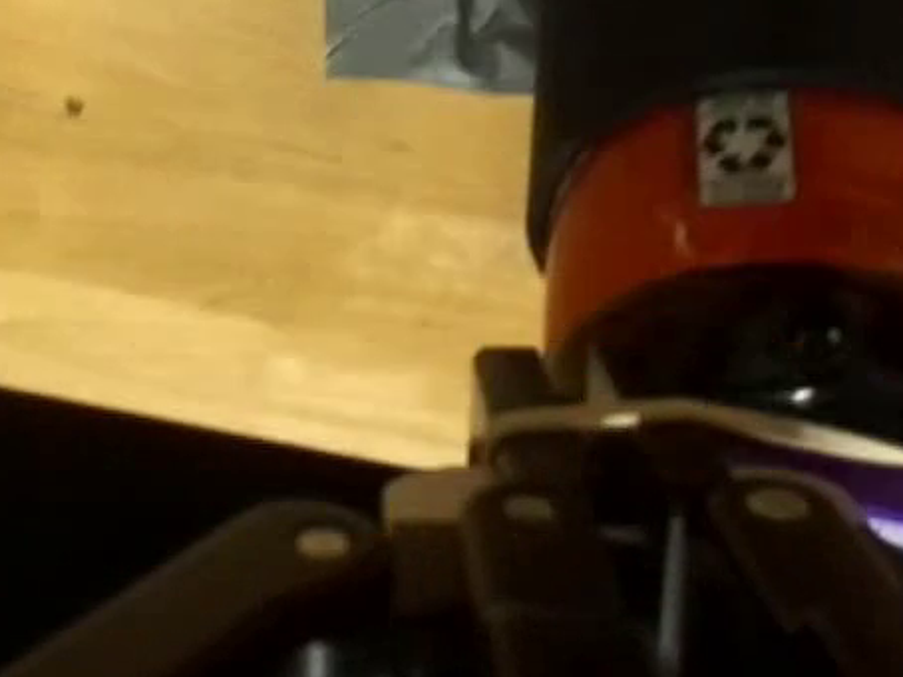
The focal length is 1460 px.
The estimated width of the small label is 14 millimetres.
